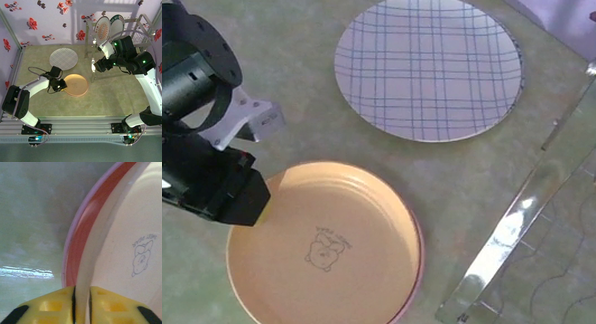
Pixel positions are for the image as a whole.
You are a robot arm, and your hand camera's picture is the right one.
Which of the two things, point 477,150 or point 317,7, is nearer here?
point 477,150

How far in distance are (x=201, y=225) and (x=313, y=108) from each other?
0.202 m

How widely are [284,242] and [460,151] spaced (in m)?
0.246

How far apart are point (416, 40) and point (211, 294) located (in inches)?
16.64

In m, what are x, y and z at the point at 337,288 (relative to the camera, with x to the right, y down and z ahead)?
(-0.046, 0.141, 0.481)

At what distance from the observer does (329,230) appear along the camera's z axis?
507 mm

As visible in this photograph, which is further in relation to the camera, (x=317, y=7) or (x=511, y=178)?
(x=317, y=7)

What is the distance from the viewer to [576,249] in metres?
0.496

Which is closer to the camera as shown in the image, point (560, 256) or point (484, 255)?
point (484, 255)

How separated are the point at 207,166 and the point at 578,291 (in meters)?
0.413

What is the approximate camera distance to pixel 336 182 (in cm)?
51.8

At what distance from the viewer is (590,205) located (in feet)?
1.713

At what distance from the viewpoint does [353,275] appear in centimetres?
48.8

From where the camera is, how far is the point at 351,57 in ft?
2.011

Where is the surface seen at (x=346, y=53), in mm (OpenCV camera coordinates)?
(-43, -147, 614)

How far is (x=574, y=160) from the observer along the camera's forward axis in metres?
0.225

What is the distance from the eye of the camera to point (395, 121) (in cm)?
57.1
